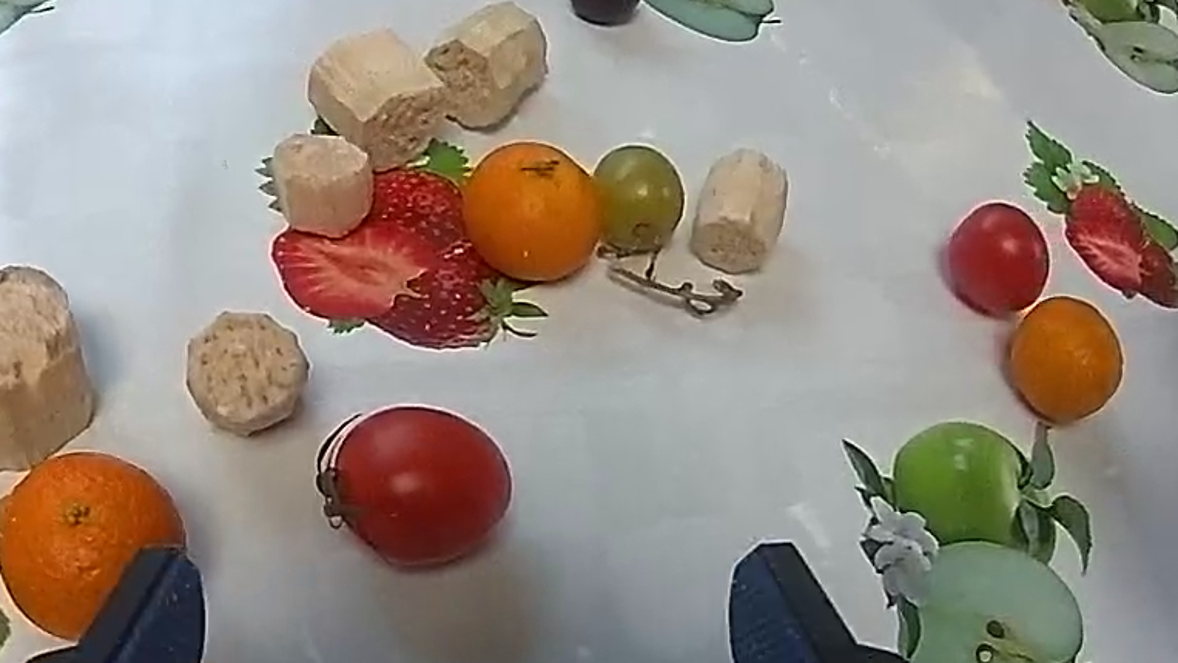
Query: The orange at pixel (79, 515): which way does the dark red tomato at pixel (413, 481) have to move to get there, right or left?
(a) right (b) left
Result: (b)
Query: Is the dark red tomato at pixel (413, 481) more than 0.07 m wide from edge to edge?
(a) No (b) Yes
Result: (a)
